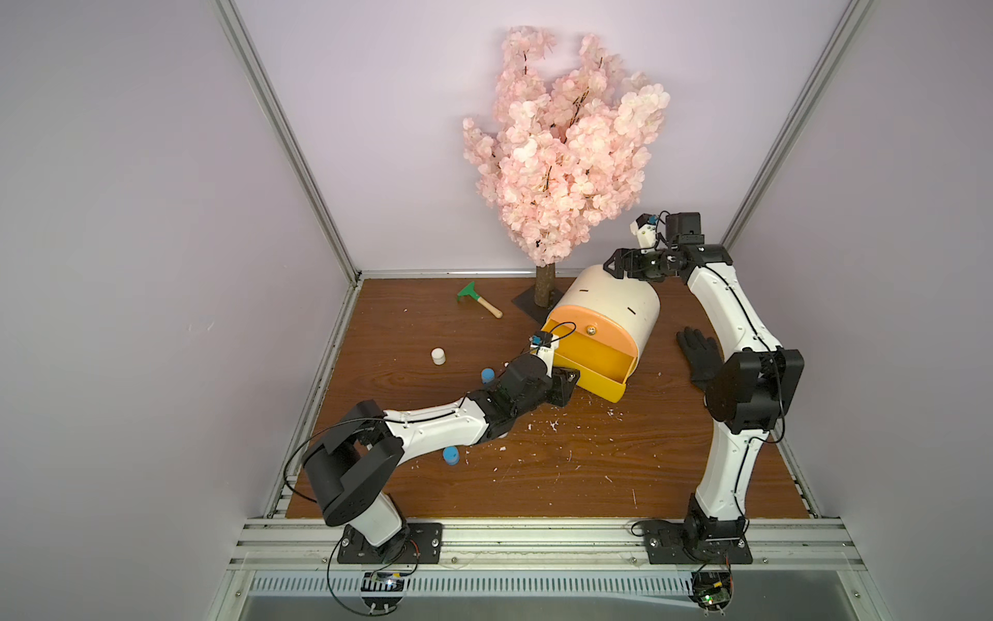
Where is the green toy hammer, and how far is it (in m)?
(470, 289), 1.150 m
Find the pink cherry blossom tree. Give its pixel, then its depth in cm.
(547, 183), 68.4 cm
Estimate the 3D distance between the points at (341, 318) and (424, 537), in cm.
71.2
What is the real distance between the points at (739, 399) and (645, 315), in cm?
32.9
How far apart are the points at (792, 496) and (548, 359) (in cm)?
62.9
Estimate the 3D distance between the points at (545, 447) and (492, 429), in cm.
30.2
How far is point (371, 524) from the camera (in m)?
0.574
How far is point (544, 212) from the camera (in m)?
0.737
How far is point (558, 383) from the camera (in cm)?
72.8
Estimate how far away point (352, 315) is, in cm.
114.1
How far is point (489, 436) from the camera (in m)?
0.629
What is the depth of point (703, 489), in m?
0.655
